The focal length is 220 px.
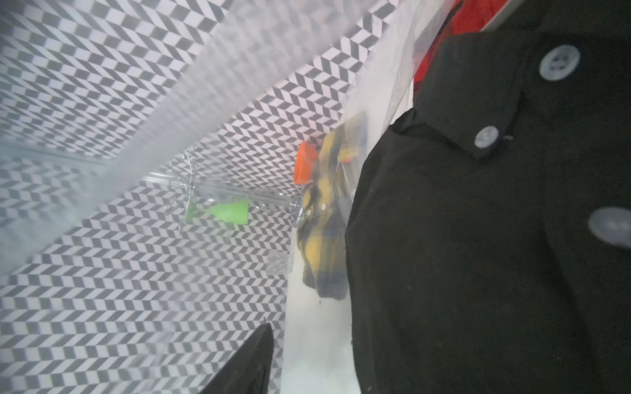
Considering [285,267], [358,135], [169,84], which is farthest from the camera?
[285,267]

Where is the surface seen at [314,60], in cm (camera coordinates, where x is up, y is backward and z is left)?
(24.6, -42.2, 0.7)

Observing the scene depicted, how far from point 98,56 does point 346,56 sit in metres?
0.45

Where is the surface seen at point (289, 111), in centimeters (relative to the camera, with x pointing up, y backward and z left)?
(19.4, -52.5, 6.8)

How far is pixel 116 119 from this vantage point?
53.2cm

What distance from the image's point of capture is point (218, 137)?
1.993ft

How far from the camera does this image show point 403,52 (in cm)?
27.9

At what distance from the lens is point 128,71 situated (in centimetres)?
42.7

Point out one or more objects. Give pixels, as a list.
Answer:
- black shirt (478,238)

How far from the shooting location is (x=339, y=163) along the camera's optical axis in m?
0.39

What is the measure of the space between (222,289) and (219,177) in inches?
13.54

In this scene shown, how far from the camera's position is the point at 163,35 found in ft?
1.24

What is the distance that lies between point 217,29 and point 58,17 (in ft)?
0.79

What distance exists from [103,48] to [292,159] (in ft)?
1.44

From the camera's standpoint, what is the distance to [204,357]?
623 mm

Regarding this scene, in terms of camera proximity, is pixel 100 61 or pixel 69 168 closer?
pixel 100 61

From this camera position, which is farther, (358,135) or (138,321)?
(138,321)

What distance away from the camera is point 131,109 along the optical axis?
0.51 m
